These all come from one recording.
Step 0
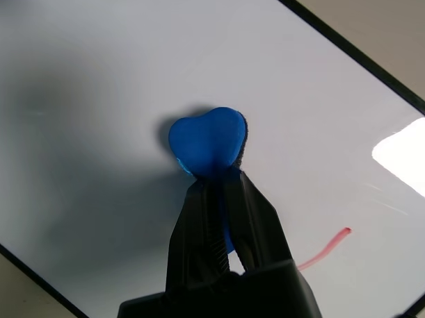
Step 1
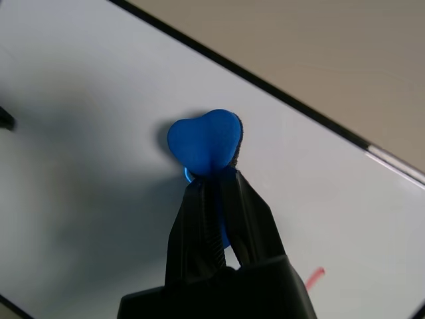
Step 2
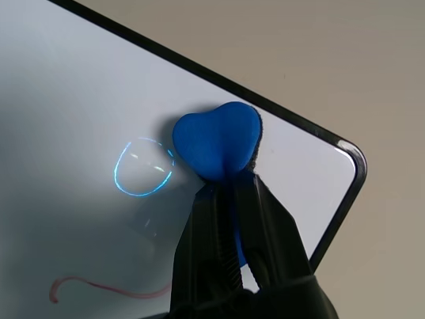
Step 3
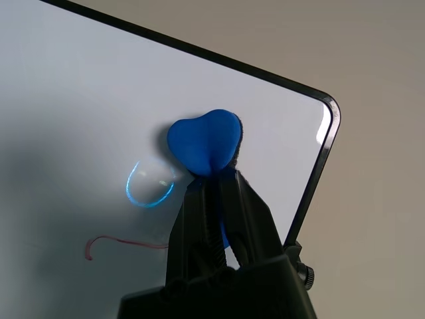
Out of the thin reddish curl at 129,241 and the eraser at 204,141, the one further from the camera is the thin reddish curl.
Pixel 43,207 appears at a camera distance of 0.17 m.
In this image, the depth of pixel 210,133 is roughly 0.13 m.
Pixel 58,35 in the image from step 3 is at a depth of 0.17 m.
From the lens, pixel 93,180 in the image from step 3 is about 0.17 m away.
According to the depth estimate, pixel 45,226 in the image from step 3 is 0.17 m from the camera.
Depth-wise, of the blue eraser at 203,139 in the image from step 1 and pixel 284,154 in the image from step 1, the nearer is the blue eraser at 203,139 in the image from step 1.
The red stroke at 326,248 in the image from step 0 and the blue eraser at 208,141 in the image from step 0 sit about 0.10 m from each other.
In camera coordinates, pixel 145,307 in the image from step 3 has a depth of 0.07 m.
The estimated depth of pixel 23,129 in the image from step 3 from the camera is 0.17 m.
